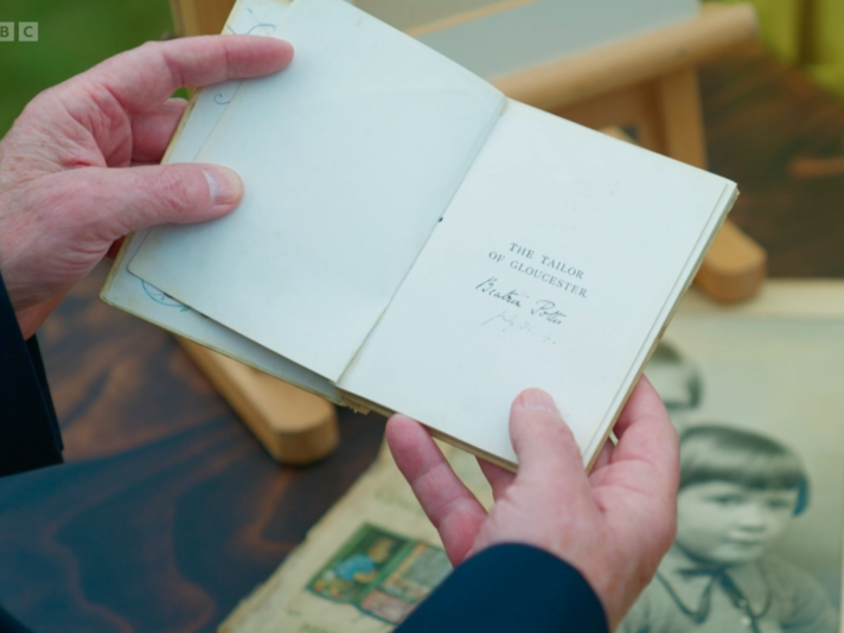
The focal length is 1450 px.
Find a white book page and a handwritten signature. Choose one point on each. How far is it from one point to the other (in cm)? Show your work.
White book page: pixel (542, 283), depth: about 52.1 cm
Handwritten signature: pixel (516, 301), depth: about 52.0 cm
Difference across the image: about 1.1 cm
Depth difference = 52.1 - 52.0 = 0.1 cm
Total distance = sqrt(difference across the image^2 + depth difference^2) = sqrt(1.1^2 + 0.1^2) = 1.1 cm
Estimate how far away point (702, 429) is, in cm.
68.1
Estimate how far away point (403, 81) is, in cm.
53.5
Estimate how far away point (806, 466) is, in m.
0.658
